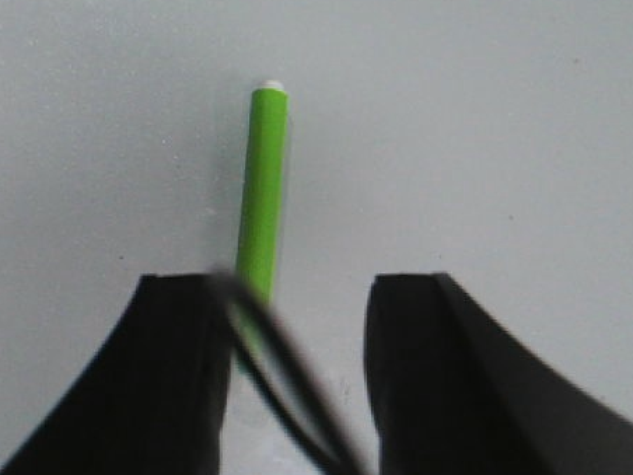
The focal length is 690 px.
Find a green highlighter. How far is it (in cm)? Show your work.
Position in the image: (263, 168)
Edges: (244, 190), (280, 193)
Size in pixels = √((280 − 244)² + (193 − 190)²) = 36 px
True size ≈ 1.6 cm
Distance = focal length × true size ÷ size in pixels = 690 × 1.6 ÷ 36 = 30.7 cm
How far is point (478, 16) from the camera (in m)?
0.33
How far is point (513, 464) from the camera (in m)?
0.07
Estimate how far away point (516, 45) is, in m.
0.33
